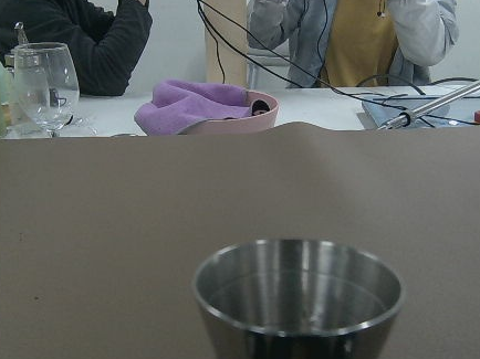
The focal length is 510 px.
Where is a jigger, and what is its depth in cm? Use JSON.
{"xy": [299, 312], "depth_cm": 18.4}
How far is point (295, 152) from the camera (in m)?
0.55
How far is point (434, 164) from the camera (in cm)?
51.7
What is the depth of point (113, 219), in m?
0.41
